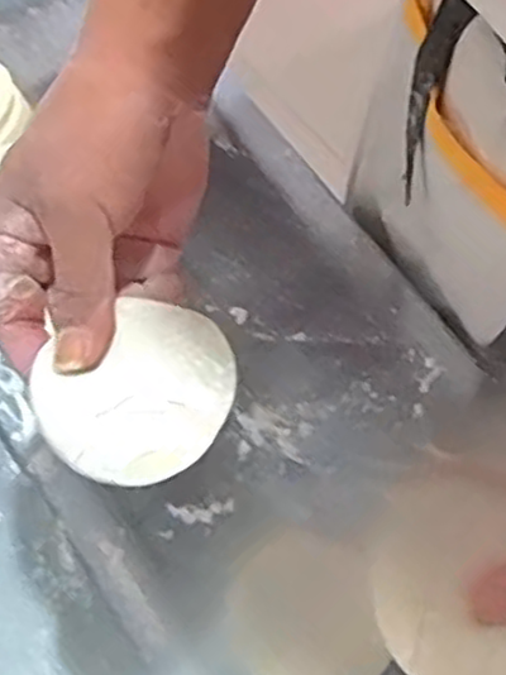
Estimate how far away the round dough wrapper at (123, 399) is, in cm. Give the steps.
Edge pixels: (28, 389), (236, 389)
Real size ≈ 8.6 cm
Apparent size = 236 − 28 = 208 px
Focal length ≈ 860 px
Distance = focal length × real size / apparent size = 860 × 8.6 / 208 = 35.6 cm
